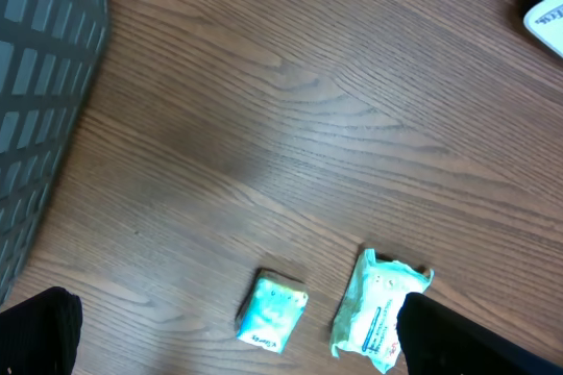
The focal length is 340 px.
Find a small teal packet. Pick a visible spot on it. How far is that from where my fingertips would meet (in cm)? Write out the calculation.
Where the fingertips would meet: pixel (232, 308), depth ≈ 9.5 cm
Small teal packet: pixel (274, 305), depth ≈ 33.7 cm
Ahead = object depth - fingertip depth = 33.7 - 9.5 = 24.2 cm
Right of the fingertips ≈ 3.9 cm
Down from the fingertips ≈ 8.3 cm
Total distance = sqrt(ahead^2 + right^2 + down^2) = sqrt(24.2^2 + 3.9^2 + 8.3^2) = 25.9 cm
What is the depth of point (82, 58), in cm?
25.0
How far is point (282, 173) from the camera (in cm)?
33.6
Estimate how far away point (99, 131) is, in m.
0.328
